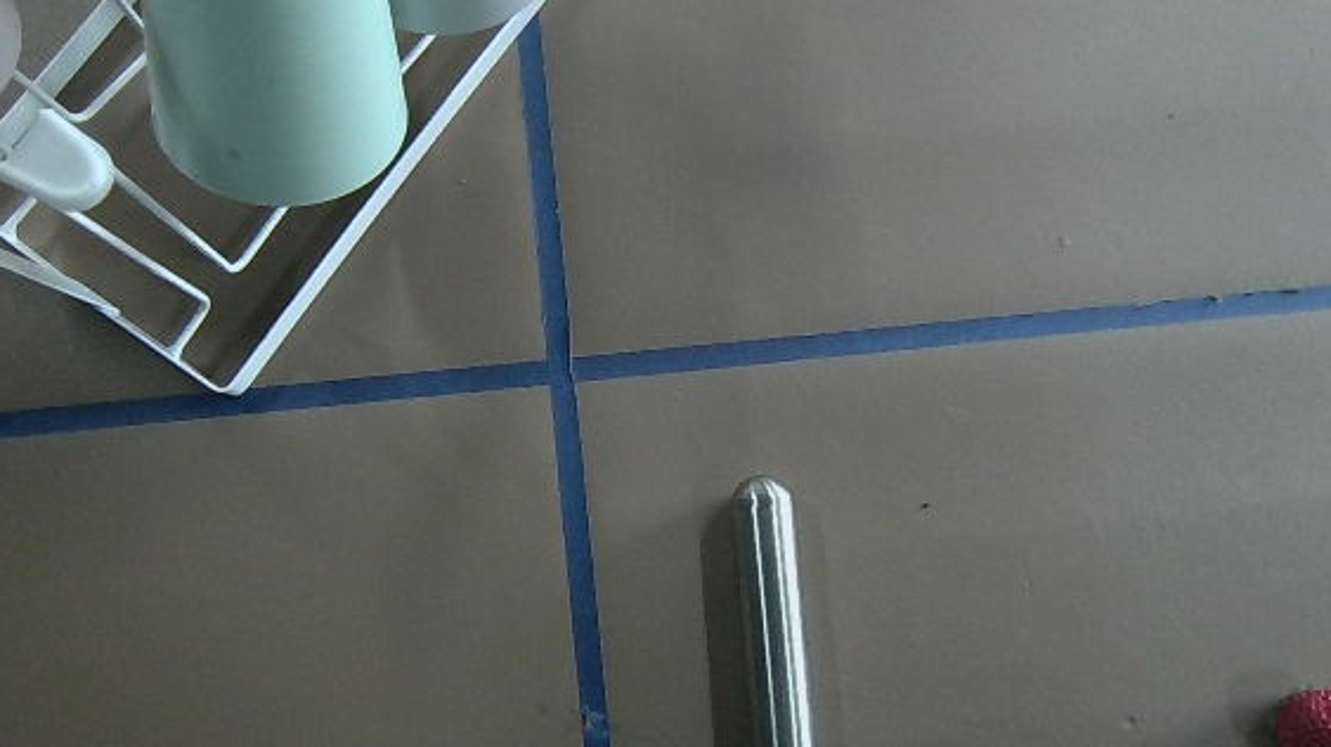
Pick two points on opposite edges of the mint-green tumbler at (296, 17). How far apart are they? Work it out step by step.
Physical size ≈ 6.3 cm
Edges: (147, 29), (388, 10)
Apparent size = √((388 - 147)² + (29 - 10)²) = 242 px
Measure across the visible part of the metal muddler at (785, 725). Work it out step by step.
Physical size ≈ 2.2 cm
Edges: (754, 728), (813, 724)
Apparent size = √((813 - 754)² + (728 - 724)²) = 59 px
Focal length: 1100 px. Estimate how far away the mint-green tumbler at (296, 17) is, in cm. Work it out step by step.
Depth = focal length · physical size / apparent size = 1100 · 6.3 / 242 = 28.6 cm
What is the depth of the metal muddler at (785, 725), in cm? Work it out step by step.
Depth = focal length · physical size / apparent size = 1100 · 2.2 / 59 = 41.0 cm
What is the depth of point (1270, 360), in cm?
44.3
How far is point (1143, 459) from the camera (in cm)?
43.6
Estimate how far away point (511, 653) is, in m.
0.41
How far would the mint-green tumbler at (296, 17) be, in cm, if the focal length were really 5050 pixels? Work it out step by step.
Depth = focal length · physical size / apparent size = 5050 · 6.3 / 242 = 131.5 cm
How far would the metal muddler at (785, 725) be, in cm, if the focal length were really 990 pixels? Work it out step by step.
Depth = focal length · physical size / apparent size = 990 · 2.2 / 59 = 36.9 cm
